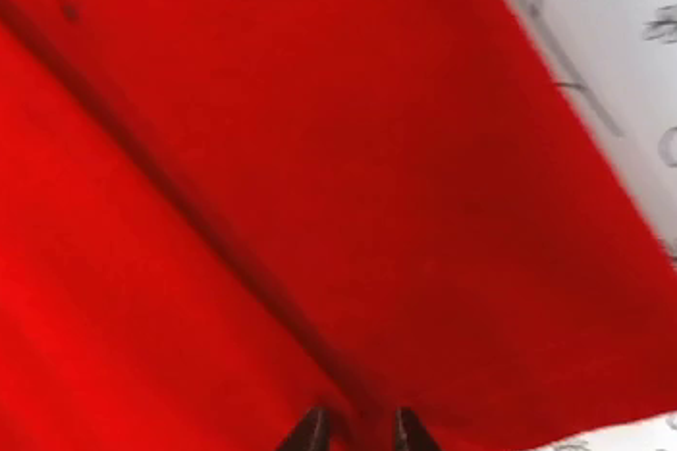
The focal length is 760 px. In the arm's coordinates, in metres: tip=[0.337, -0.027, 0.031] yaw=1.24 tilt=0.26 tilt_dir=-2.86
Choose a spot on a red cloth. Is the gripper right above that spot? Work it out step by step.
Red cloth: pixel (230, 145)
Going straight down, the gripper lands at: (369, 374)
Error right in the image ≈ -0.026 m
Error up in the image ≈ 0.050 m
Image right, in the arm's axes = (cos(yaw), sin(yaw)) = (cos(1.24), sin(1.24)) = (0.325, 0.946)
Image up, in the arm's axes = (-sin(yaw), cos(yaw)) = (-0.946, 0.325)
Move = error right * image right + error up * image up = -0.026 * (0.325, 0.946) + 0.050 * (-0.946, 0.325) = (-0.056, -0.008) m
Goal = tip + move = (0.337, -0.027) + (-0.056, -0.008) = (0.281, -0.035) m
Length of the move = sqrt((-0.056)^2 + (-0.008)^2) = 0.057 m
Lined up (within 0.02 m)? 0.057 >= 0.02, so no
